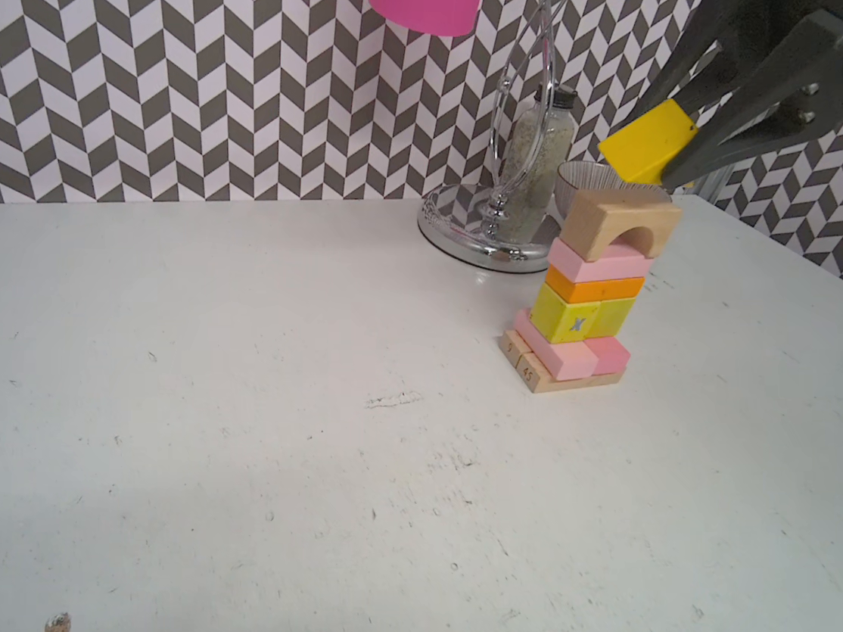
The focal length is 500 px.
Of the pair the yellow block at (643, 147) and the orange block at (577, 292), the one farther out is the orange block.
